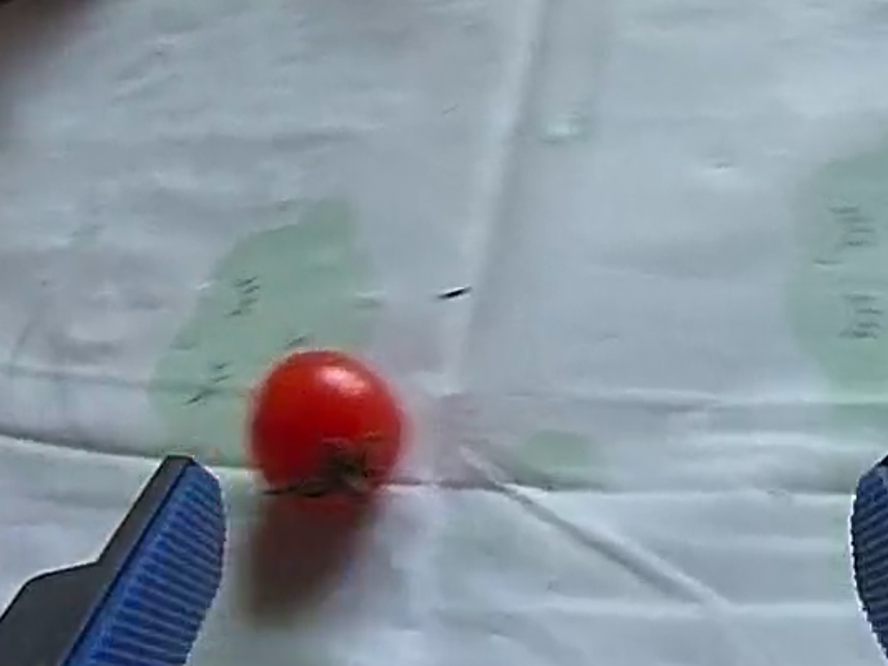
If you faced the camera, which of your ears, left or right, would be farther from the pale green-patterned cloth at (736, 105)?
right
Which side edge of the image is the pale green-patterned cloth at (736, 105) close to, right or left?
right
